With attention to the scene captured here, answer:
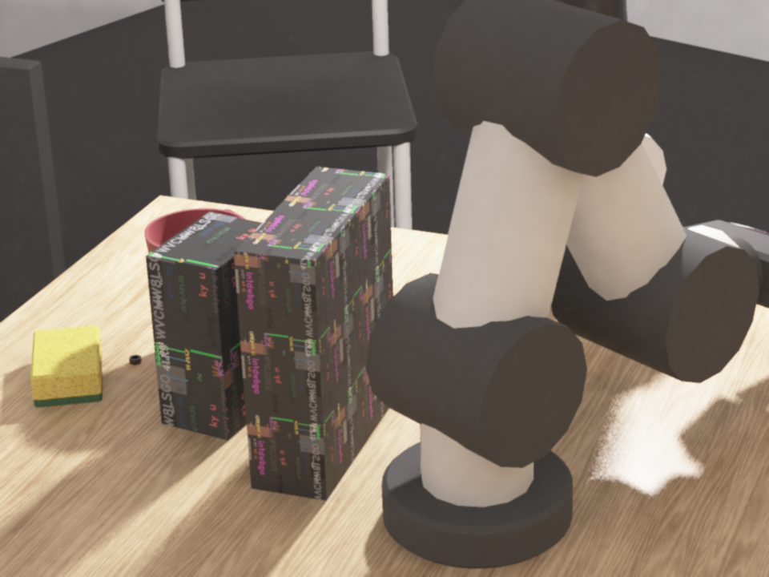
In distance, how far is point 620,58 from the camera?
3.985 ft

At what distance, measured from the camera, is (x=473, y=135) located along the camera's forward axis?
1261mm

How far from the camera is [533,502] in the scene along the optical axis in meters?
1.31

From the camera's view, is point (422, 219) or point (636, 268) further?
point (422, 219)

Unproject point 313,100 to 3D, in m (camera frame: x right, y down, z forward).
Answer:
(-0.124, -0.329, 3.256)

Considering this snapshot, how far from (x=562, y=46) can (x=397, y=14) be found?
13.242 ft

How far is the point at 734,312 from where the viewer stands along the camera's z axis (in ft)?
4.46

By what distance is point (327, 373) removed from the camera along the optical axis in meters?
1.35

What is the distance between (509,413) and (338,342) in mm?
170

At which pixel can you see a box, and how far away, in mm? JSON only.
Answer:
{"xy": [313, 328], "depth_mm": 1321}

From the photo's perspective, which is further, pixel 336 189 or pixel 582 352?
pixel 336 189

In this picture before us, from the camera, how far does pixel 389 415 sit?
1496 millimetres

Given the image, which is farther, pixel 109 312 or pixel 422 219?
pixel 422 219

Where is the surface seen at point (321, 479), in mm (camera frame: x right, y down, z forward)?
(-47, 141, 1377)

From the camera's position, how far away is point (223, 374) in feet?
4.73

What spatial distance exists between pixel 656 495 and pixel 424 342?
235 millimetres

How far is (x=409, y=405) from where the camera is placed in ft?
4.24

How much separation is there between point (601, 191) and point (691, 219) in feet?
8.68
